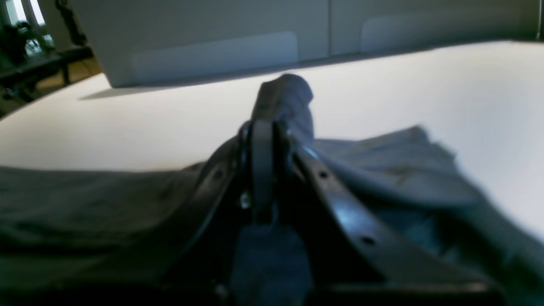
Seen from the camera, pixel (247, 7) lies at a depth of seventy-one centimetres.
The distance between the lens and pixel (220, 54) is seventy-seven centimetres.
The distance between the lens and pixel (358, 42) is seventy-six centimetres.
Relative to the camera, pixel (372, 45) sits at a depth of seventy-seven centimetres.
Looking through the camera, pixel (118, 28) is about seventy-two centimetres away.
Pixel (230, 36) has a depth from the camera of seventy-four centimetres.
